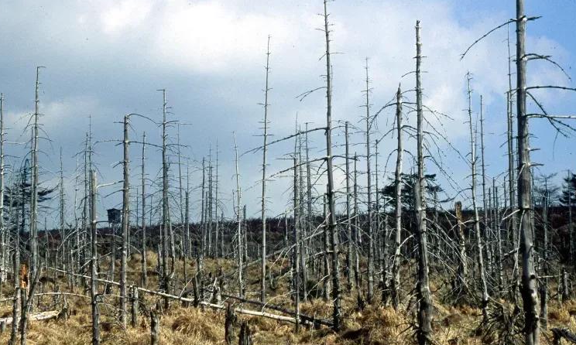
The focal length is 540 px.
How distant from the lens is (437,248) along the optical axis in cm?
1111

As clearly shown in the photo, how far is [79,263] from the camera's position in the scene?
26.6 meters

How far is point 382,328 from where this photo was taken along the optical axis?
12477 millimetres

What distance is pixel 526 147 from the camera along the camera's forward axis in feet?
29.4

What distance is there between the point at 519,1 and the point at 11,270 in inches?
1323

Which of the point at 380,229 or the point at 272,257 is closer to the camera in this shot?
the point at 380,229

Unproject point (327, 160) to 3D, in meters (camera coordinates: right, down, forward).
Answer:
(0.95, -0.28, 12.99)

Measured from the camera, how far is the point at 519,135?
29.5ft

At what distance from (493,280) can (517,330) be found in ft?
12.2

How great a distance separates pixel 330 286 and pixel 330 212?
577 inches

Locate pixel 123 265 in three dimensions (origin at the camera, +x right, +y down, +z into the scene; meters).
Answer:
(-4.30, 2.44, 14.01)

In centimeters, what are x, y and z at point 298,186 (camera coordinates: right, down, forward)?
(41, 57, 2159)

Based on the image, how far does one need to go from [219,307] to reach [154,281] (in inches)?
768

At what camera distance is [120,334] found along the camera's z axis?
14894 millimetres

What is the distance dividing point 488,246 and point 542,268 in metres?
3.25

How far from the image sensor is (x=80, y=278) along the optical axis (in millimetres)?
29938

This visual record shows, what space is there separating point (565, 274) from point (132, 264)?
29.1 m

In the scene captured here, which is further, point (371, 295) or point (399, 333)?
point (371, 295)

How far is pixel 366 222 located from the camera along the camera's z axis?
1093 inches

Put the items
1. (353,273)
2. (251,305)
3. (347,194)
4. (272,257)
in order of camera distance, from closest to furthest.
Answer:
(347,194) → (251,305) → (353,273) → (272,257)

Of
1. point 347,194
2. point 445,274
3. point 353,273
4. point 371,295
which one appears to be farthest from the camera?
point 353,273

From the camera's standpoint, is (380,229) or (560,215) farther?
(560,215)

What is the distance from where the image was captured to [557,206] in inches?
2157
